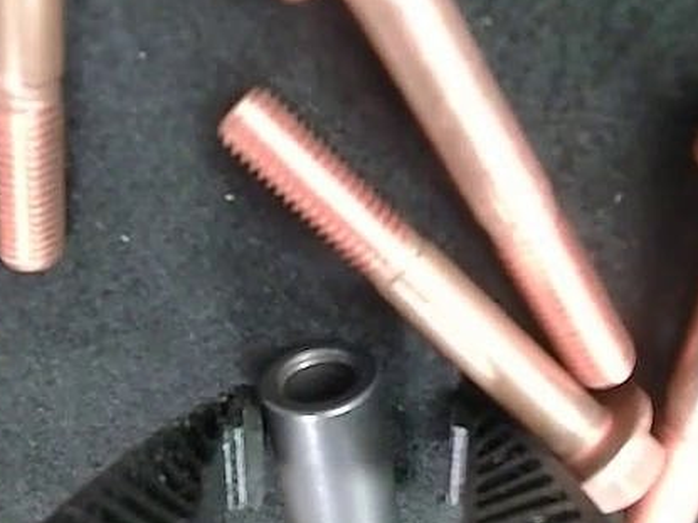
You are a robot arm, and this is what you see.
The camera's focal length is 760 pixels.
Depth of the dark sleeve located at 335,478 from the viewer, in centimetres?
12.1
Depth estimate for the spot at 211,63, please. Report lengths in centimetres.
11.1
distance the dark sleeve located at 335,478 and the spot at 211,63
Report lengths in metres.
0.067
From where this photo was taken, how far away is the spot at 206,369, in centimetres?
13.8
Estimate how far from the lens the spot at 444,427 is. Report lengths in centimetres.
14.1
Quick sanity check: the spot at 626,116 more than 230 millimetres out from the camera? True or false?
False.
